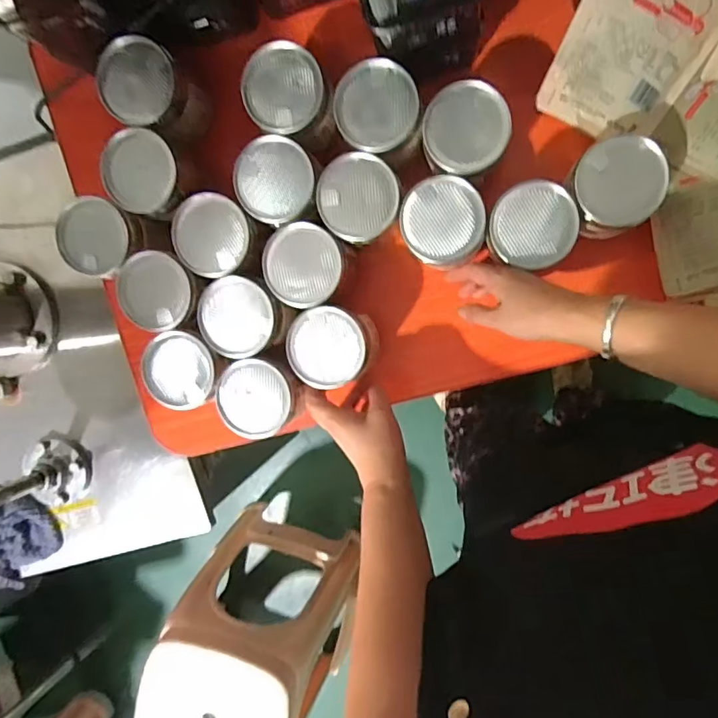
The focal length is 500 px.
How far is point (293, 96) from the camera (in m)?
0.477
